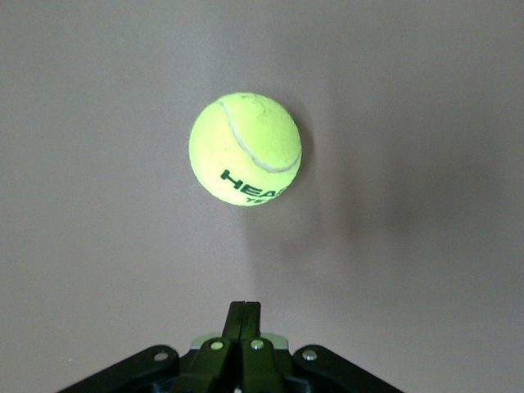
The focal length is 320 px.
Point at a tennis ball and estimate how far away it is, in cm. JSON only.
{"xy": [244, 139], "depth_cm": 16.0}
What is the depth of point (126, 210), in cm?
23.5
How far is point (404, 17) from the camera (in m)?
0.19
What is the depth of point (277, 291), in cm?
23.2
